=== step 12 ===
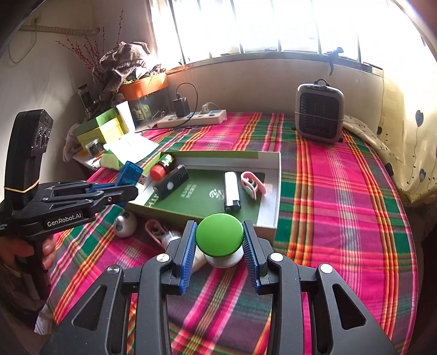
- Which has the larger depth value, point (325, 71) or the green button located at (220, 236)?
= point (325, 71)
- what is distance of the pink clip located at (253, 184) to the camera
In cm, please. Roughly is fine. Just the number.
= 25
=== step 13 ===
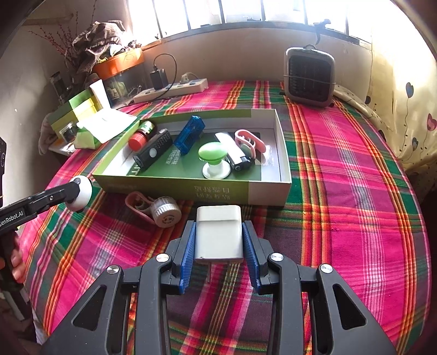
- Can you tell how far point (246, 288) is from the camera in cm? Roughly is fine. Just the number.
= 11
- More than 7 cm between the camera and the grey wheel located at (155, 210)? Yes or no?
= Yes.
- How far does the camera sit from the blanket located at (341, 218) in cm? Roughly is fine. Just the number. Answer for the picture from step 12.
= 18
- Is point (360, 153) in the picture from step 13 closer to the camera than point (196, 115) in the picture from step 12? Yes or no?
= Yes.
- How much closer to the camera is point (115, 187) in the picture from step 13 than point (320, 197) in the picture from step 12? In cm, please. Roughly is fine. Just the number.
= 3
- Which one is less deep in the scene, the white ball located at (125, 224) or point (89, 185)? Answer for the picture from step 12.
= point (89, 185)
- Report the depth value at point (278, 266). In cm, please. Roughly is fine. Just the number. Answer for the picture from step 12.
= 7
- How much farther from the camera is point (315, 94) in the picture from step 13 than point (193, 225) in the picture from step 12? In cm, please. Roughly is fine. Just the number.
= 17
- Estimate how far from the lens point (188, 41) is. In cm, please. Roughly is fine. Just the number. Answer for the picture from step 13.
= 46
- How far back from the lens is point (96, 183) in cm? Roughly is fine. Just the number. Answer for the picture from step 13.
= 23
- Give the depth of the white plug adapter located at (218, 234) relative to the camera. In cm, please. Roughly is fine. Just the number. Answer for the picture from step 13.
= 11
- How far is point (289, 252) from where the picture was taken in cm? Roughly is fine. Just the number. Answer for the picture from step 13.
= 13
